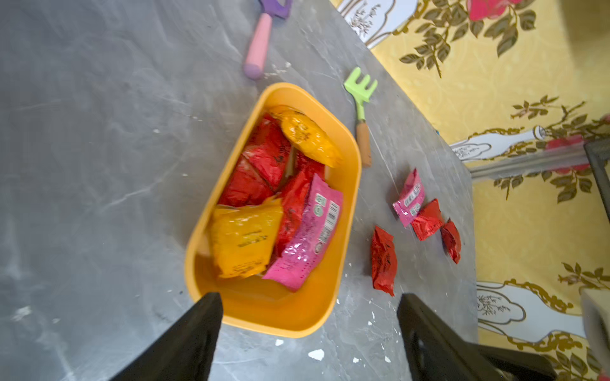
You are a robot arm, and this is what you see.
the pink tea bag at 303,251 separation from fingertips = 16 centimeters
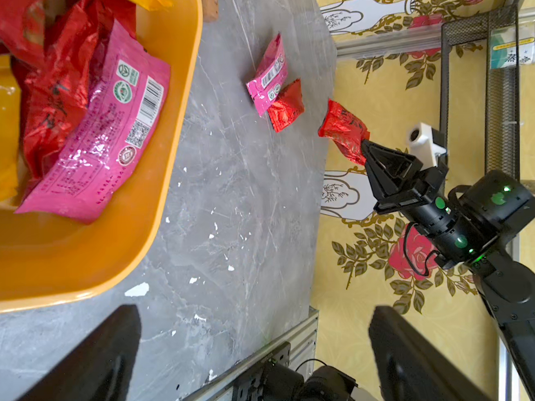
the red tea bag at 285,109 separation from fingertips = 41 centimeters
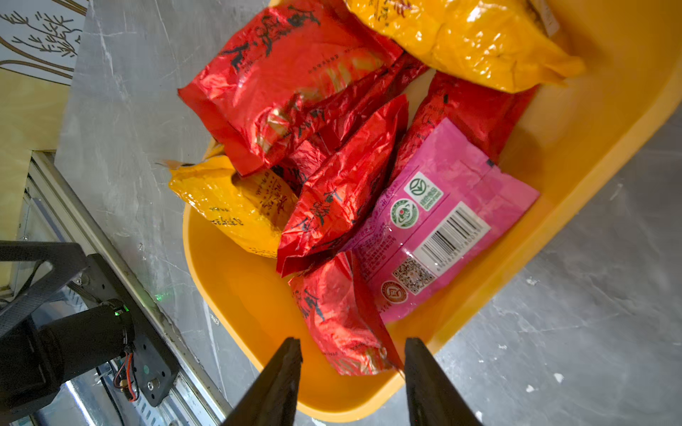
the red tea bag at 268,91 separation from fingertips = 11 centimeters
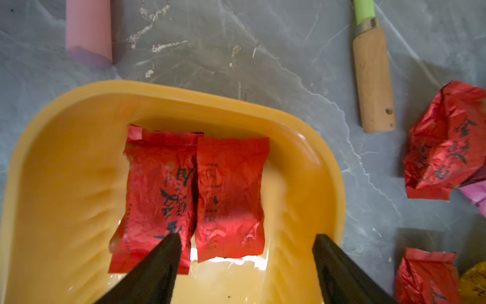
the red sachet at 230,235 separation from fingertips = 3 centimeters
